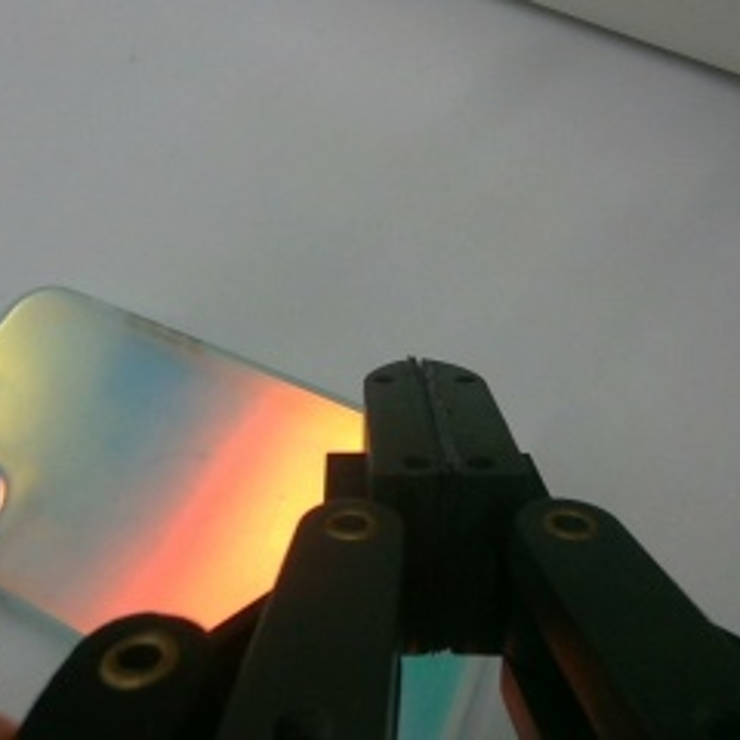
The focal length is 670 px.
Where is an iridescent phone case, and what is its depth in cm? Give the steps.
Position in the image: (97, 476)
Opposite edges: (42, 611), (176, 333)
Apparent size = √((176 − 42)² + (611 − 333)²) = 309 px
True size ≈ 7.7 cm
Distance from the camera = focal length × true size / apparent size = 670 × 7.7 / 309 = 16.7 cm
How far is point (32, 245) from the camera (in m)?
0.21
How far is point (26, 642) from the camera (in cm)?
14.7
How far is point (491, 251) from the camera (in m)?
0.20
